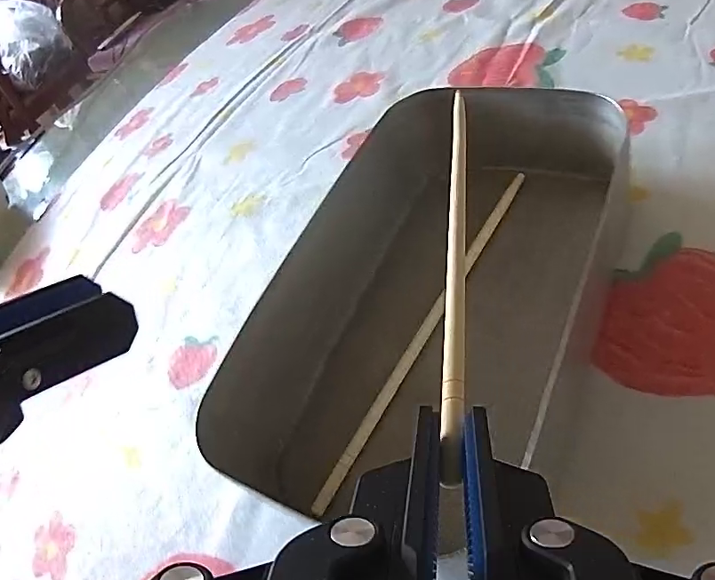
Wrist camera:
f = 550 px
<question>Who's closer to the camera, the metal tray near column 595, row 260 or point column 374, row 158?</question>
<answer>metal tray near column 595, row 260</answer>
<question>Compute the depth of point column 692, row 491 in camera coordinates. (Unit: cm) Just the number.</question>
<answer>15.6</answer>
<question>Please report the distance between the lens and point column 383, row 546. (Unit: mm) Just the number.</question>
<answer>79</answer>
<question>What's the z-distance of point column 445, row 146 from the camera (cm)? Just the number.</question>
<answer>28.8</answer>
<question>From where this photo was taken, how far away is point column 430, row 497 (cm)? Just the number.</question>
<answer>8.9</answer>
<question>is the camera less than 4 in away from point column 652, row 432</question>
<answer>No</answer>
